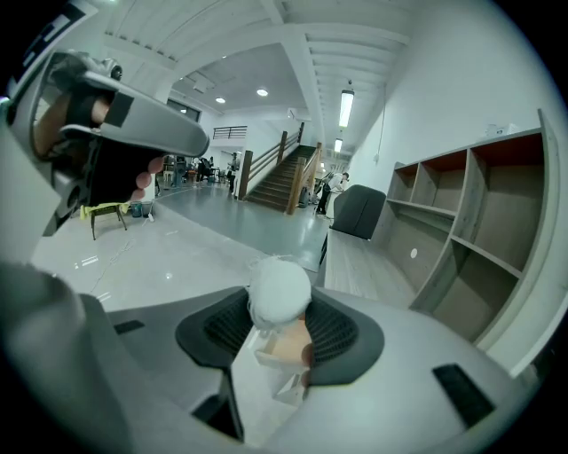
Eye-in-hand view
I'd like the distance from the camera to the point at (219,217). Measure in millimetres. That's 1926 millimetres.
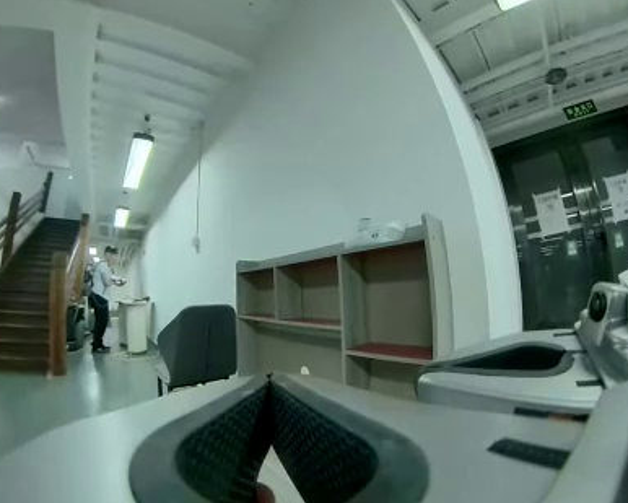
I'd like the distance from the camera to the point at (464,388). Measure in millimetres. That's 114 millimetres.
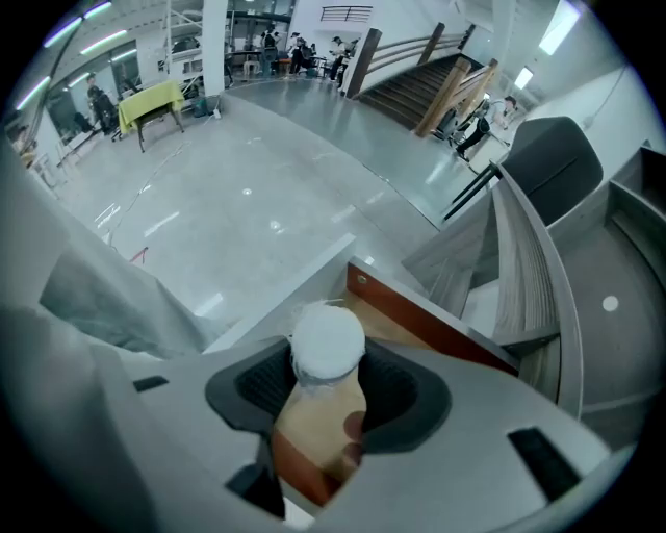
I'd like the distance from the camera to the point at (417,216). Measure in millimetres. That's 768 millimetres.
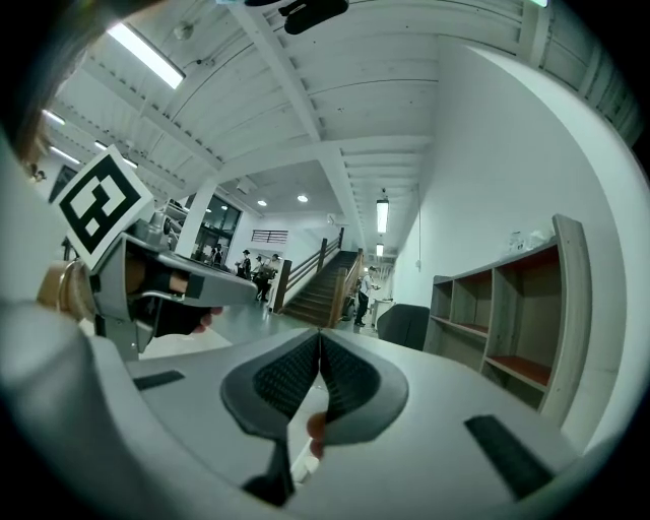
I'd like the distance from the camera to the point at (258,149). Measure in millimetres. That's 1903 millimetres.
